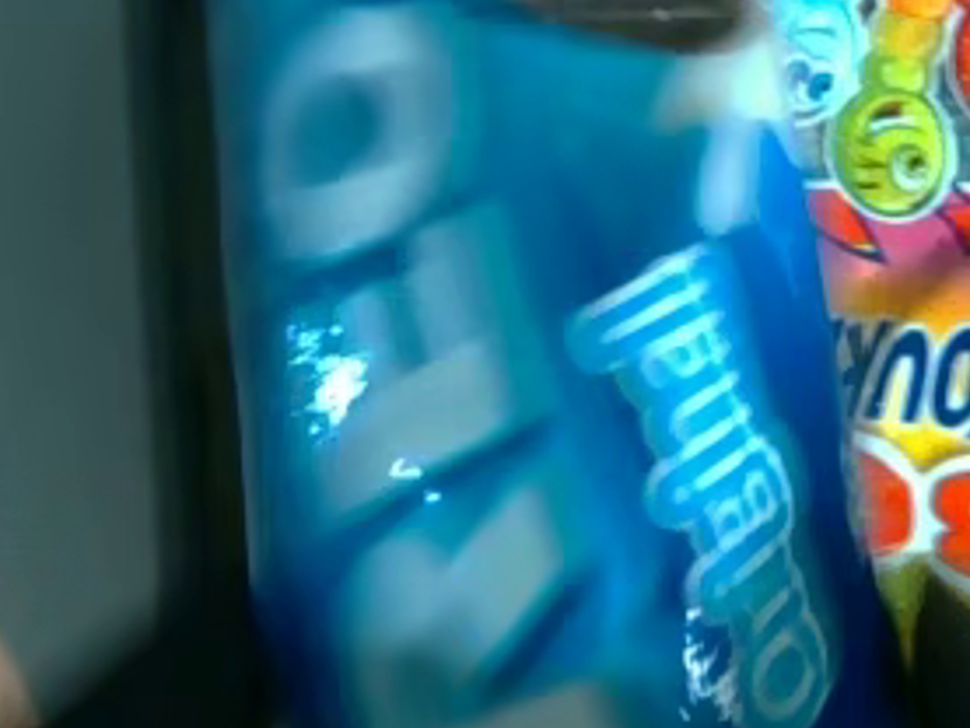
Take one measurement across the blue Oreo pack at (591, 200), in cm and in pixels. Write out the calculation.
Real size ≈ 4.0 cm
Endpoints: (232, 230), (801, 183)
Size in pixels = √((801 - 232)² + (230 - 183)²) = 571 px
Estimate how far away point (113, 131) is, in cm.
23.0
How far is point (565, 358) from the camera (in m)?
0.074
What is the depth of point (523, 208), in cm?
7.5
